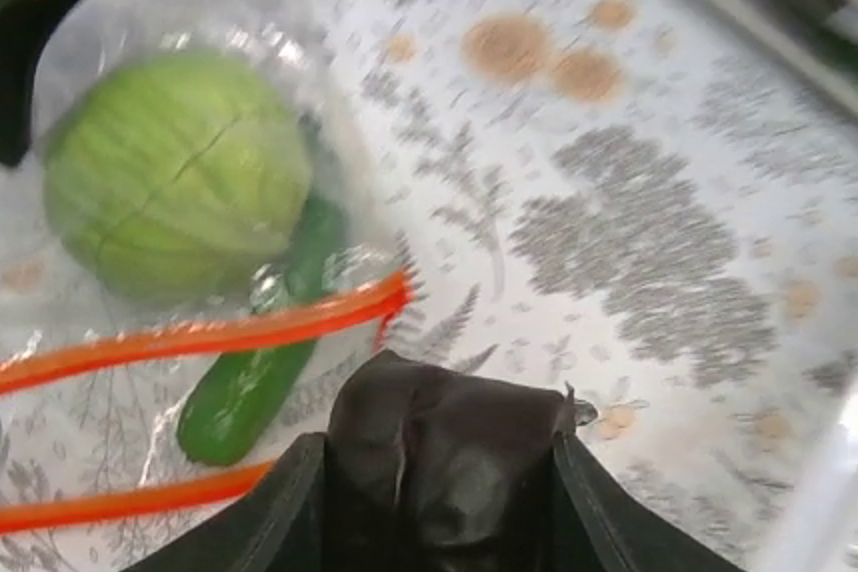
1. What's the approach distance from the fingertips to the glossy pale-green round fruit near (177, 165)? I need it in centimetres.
14.7 centimeters
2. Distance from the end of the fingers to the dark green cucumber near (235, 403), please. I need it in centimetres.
17.2 centimeters
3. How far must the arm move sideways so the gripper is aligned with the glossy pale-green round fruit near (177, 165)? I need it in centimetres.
left by 9.6 centimeters
